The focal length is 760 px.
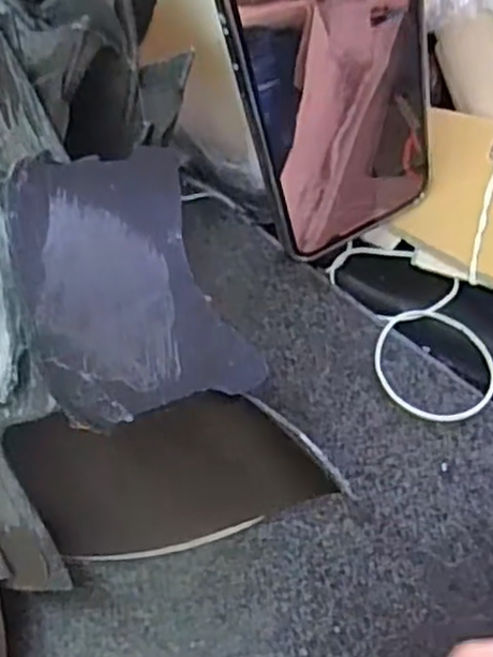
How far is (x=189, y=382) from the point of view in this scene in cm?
24.3

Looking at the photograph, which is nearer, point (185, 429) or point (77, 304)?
point (77, 304)

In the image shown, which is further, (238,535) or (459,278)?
(459,278)

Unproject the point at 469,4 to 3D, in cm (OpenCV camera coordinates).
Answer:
(10.8, -15.5, 37.9)

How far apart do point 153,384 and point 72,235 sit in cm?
5.2

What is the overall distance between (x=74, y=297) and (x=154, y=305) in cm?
2.6

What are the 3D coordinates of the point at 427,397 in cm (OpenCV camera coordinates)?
(7.4, 2.8, 30.9)

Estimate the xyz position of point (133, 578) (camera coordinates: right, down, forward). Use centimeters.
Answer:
(-4.1, 9.2, 27.2)

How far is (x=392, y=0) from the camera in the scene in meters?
0.279

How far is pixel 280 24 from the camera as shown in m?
0.267

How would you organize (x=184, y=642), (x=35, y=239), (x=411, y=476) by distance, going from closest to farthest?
(x=35, y=239)
(x=184, y=642)
(x=411, y=476)

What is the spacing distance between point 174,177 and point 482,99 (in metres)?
0.180

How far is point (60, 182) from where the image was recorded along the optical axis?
0.236 metres

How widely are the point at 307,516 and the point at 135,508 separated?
65 millimetres

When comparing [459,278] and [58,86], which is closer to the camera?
[58,86]

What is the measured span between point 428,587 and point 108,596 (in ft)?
0.382

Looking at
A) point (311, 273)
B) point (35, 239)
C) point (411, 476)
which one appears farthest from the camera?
point (311, 273)

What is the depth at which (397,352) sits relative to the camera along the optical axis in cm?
32.0

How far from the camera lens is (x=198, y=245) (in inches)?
13.73

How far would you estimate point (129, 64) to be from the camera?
0.289m

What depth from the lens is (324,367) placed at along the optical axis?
0.317 m

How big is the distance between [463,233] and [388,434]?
107mm

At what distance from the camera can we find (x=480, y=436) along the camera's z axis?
300mm
